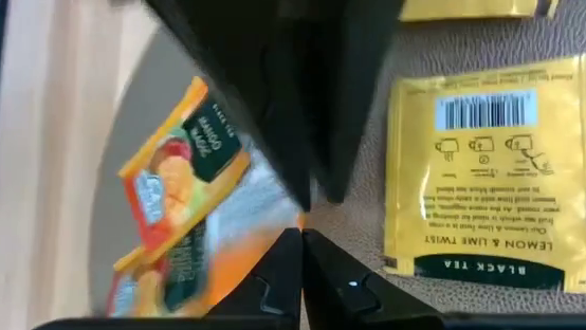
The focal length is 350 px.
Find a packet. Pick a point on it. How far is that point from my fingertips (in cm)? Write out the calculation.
Where the fingertips would meet: pixel (307, 248), depth ~ 10.9 cm
Packet: pixel (498, 178), depth ~ 11.4 cm
Forward = object depth - fingertip depth = 11.4 - 10.9 = 0.5 cm
Right of the fingertips ~ 6.5 cm
Down from the fingertips ~ -2.2 cm
Distance = sqrt(forward**2 + right**2 + down**2) = sqrt(0.5**2 + 6.5**2 + (-2.2)**2) = 6.9 cm
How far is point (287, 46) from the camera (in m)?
0.07
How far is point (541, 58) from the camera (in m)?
0.12
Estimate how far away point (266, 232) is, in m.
0.14
